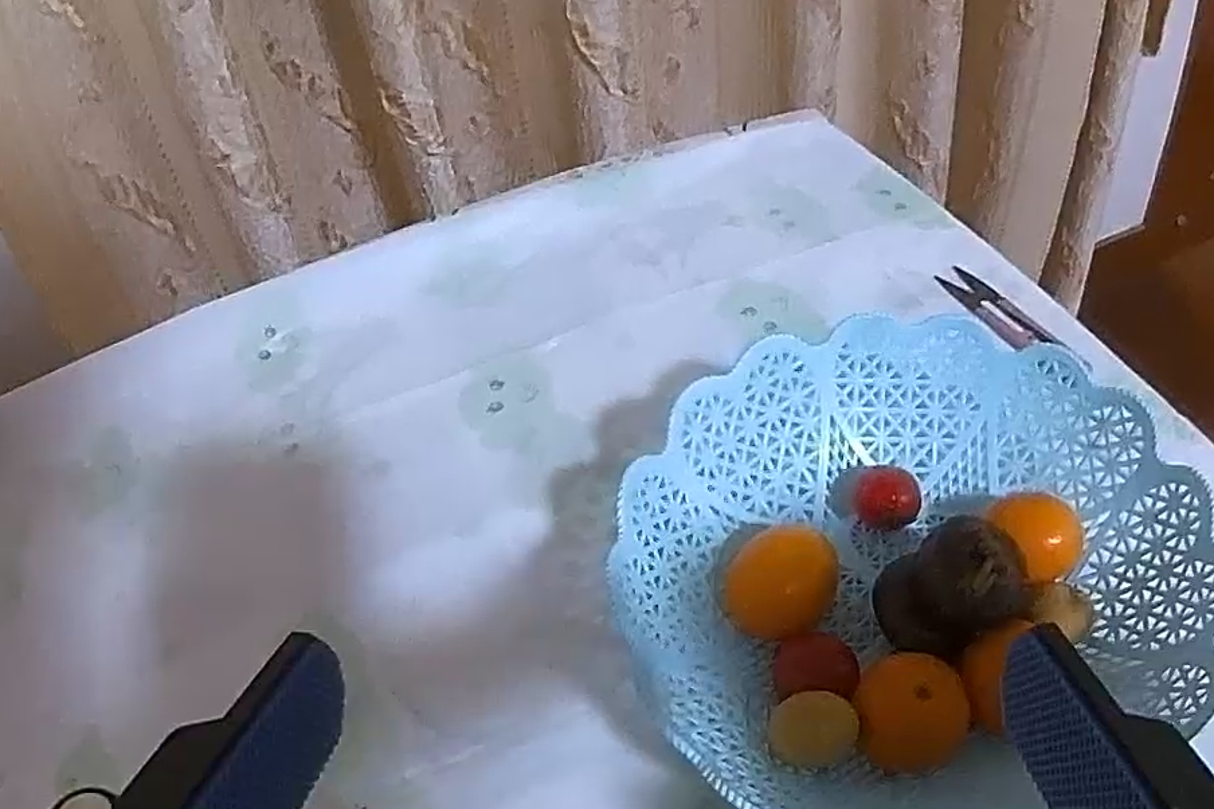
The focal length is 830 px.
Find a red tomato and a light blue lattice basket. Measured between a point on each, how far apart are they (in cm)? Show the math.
Red tomato: pixel (810, 663), depth ≈ 25.9 cm
Light blue lattice basket: pixel (959, 407), depth ≈ 32.6 cm
Offset across the image ≈ 11.0 cm
Depth offset = 32.6 − 25.9 = 6.7 cm
Distance = √(offset across the image² + depth offset²) = √(11.0² + 6.7²) = 12.9 cm
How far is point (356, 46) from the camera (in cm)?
58.8
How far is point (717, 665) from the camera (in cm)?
26.9
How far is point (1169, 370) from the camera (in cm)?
134.7
